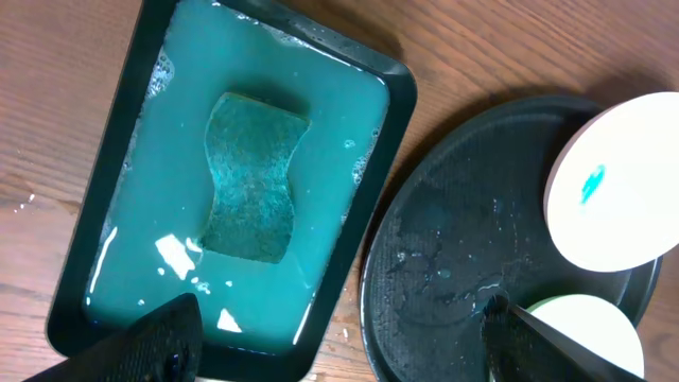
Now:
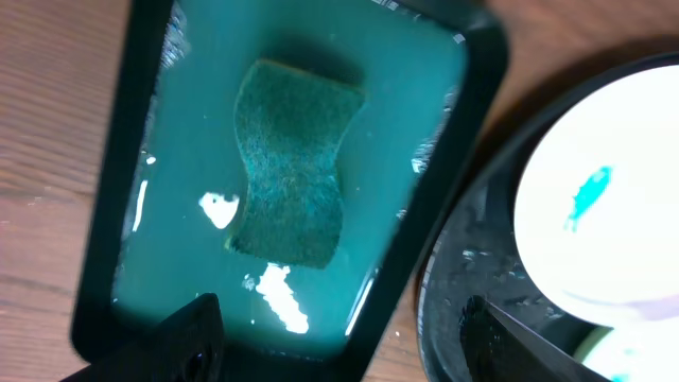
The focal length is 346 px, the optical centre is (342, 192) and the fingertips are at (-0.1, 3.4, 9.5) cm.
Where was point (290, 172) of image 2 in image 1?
[250, 180]
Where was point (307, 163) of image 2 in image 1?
[263, 174]
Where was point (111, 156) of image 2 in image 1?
[99, 168]
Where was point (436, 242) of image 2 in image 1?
[373, 241]
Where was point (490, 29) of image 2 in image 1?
[402, 75]
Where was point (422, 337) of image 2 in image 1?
[366, 332]
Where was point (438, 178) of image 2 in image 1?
[370, 188]
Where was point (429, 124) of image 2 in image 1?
[362, 146]
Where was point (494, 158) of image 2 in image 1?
[413, 173]
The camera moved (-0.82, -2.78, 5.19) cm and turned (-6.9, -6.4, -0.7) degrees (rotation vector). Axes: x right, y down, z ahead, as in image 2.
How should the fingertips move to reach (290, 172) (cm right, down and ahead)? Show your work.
Same point in image 1: (250, 180)
Lens distortion: small
Corrected for the turn = (250, 180) rotated by (6.9, 6.4, 0.7) degrees = (290, 138)
Parallax in y = 138 − 172 = -34 px
Pixels from centre = 138 − 192 = -54 px
Depth = (focal length × move down − pixels from centre × move ahead) ÷ parallax = (346 × (-2.78) − (-54) × 5.19) ÷ (-34) = (-961.88 − (-280.26)) ÷ (-34) = -681.62 ÷ (-34) = 20.0 cm
Right of the camera = (x − centre x) × depth ÷ focal length = (290 − 342) × 20.0 ÷ 346 = -3.0 cm
Down from the camera = (y − centre y) × depth ÷ focal length = (172 − 192) × 20.0 ÷ 346 = -1.2 cm
Offset = (right, down, depth) − fingertips = (-3.0, -1.2, 20.0) − (-0.1, 3.4, 9.5) = (-2.9, -4.6, 10.5) cm
Between the fingers? no
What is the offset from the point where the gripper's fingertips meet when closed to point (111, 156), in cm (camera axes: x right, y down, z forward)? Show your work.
Same point in image 1: (99, 168)
Lens distortion: small
Corrected for the turn = (99, 168) rotated by (6.9, 6.4, 0.7) degrees = (150, 126)
Parallax in x = 150 − 111 = 39 px
Pixels from centre = 150 − 342 = -192 px
Depth = (focal length × move right − pixels from centre × move ahead) ÷ parallax = (346 × (-0.82) − (-192) × 5.19) ÷ 39 = (-283.72 − (-996.48)) ÷ 39 = 712.76 ÷ 39 = 18.3 cm
Right of the camera = (x − centre x) × depth ÷ focal length = (111 − 342) × 18.3 ÷ 346 = -12.2 cm
Down from the camera = (y − centre y) × depth ÷ focal length = (156 − 192) × 18.3 ÷ 346 = -1.9 cm
Offset = (right, down, depth) − fingertips = (-12.2, -1.9, 18.3) − (-0.1, 3.4, 9.5) = (-12.1, -5.3, 8.8) cm
Between the fingers? no
